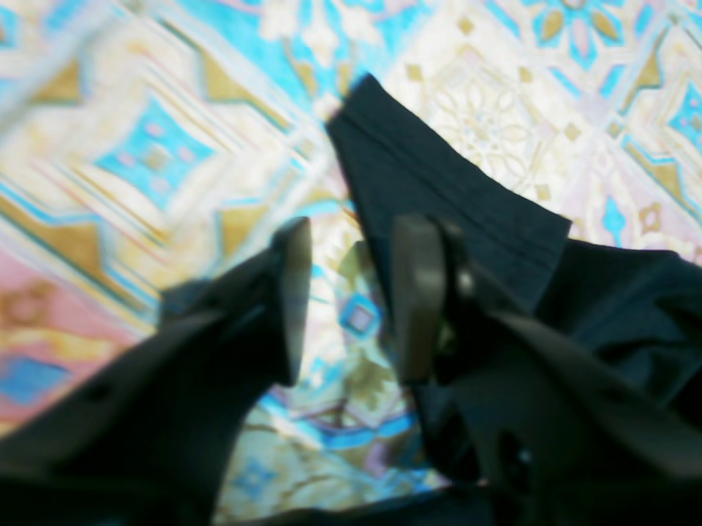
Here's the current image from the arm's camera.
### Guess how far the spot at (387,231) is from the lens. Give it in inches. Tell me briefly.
Maybe 5.7 inches.

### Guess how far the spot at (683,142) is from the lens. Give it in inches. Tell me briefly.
Maybe 7.4 inches.

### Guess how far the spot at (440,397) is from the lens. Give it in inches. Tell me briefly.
Maybe 5.6 inches.

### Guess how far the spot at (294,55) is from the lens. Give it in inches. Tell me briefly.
Maybe 5.8 inches.

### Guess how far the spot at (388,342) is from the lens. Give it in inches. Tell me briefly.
Maybe 5.7 inches.

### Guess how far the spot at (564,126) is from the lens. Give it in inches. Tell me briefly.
Maybe 6.8 inches.

